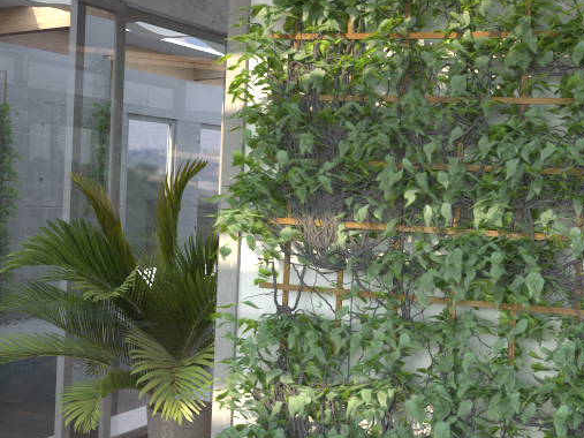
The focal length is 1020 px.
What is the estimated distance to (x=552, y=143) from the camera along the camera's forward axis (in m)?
3.09

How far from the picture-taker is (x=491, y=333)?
10.6 ft

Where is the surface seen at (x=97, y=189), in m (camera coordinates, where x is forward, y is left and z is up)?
(4.05, 0.75, 0.11)

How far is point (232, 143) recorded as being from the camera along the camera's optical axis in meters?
3.74

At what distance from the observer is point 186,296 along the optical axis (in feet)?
12.7

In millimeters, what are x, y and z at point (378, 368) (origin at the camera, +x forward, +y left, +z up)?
(3386, -287, -495)

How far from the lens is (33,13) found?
4.17 meters

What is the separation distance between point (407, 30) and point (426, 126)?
319mm

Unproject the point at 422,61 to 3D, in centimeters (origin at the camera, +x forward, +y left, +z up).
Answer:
(333, -43, 52)

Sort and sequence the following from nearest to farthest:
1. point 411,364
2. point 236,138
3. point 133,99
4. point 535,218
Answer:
point 535,218 → point 411,364 → point 236,138 → point 133,99

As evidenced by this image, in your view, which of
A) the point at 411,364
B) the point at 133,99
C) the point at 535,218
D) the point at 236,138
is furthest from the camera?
the point at 133,99

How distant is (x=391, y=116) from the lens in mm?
3325

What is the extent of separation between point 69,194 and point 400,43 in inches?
60.2

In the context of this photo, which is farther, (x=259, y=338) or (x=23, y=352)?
(x=23, y=352)

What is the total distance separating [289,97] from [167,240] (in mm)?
791

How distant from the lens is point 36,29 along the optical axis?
416 cm

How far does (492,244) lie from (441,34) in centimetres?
70

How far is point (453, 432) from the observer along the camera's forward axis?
3192 millimetres

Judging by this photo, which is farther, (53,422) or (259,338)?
(53,422)

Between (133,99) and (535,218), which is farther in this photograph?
(133,99)

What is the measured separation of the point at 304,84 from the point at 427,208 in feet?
2.02

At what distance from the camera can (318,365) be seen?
11.3 feet

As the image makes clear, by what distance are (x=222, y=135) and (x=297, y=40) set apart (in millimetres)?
509
